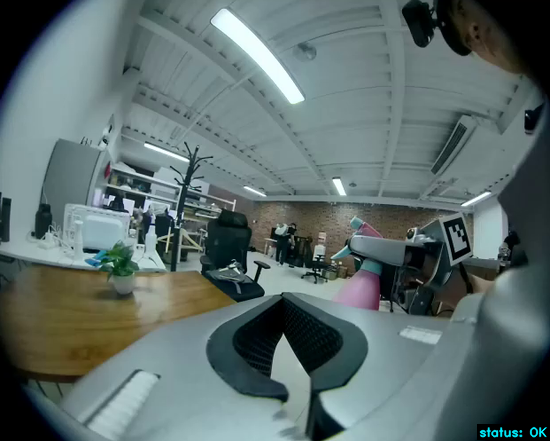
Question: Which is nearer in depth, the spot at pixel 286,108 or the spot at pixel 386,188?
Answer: spot at pixel 286,108

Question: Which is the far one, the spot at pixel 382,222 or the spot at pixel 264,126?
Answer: spot at pixel 382,222

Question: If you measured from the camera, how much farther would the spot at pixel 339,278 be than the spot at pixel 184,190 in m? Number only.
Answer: 2.45

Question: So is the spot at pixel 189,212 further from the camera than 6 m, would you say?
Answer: No

